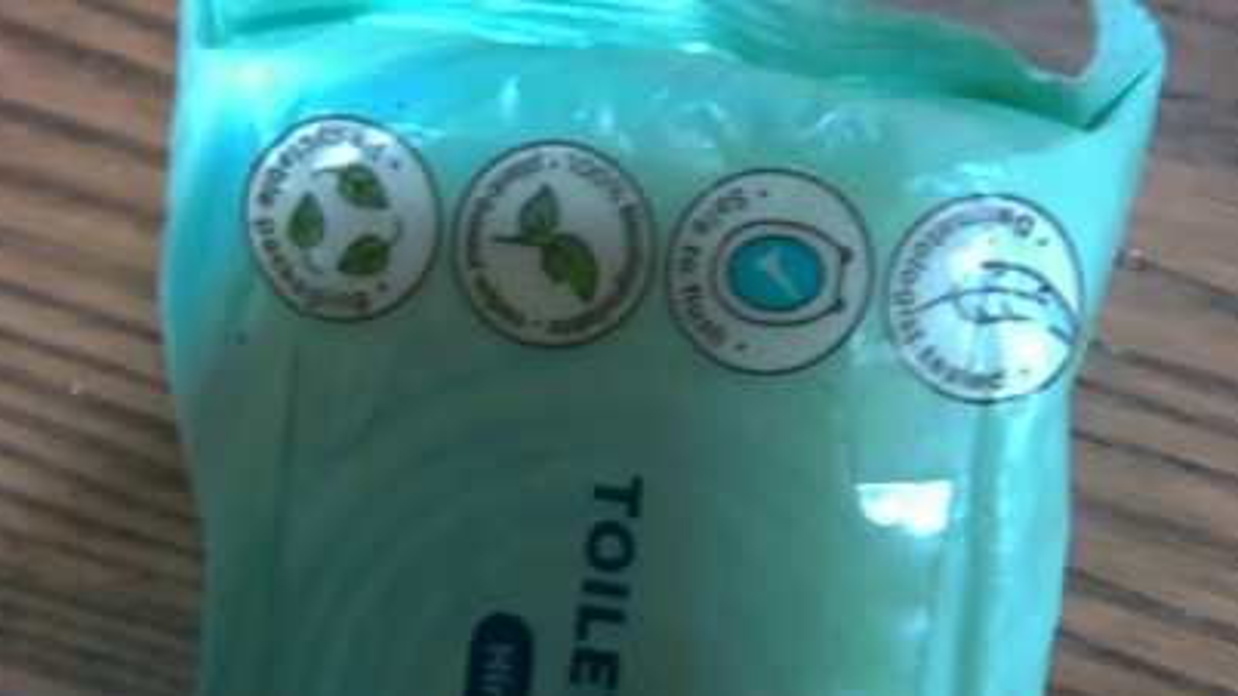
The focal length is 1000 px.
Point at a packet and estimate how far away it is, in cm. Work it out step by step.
Pixel: (651, 223)
Opposite edges: (185, 455), (1068, 501)
Apparent span = sqrt((1068 - 185)**2 + (501 - 455)**2) = 884 px
True span ~ 6.2 cm
Depth = focal length * true span / apparent span = 1000 * 6.2 / 884 = 7.0 cm
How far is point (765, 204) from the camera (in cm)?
6.5
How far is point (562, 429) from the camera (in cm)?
6.5
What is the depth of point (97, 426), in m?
0.096
